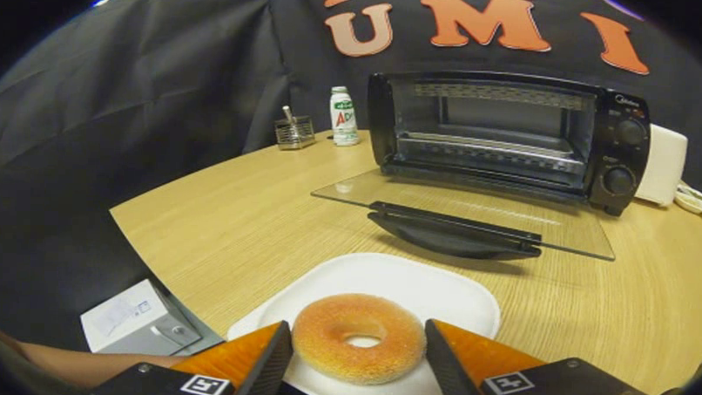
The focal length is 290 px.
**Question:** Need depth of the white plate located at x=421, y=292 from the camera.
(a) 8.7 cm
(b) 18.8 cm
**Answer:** b

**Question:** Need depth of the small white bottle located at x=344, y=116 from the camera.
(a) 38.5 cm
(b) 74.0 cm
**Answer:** b

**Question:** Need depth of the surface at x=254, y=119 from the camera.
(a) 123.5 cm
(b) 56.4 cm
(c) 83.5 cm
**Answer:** a

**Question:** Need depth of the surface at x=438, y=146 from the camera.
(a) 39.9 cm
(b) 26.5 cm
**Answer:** a

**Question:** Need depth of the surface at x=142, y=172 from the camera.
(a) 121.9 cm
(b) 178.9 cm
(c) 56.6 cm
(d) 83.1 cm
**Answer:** d

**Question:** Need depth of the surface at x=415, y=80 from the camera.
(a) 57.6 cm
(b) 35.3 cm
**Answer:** b

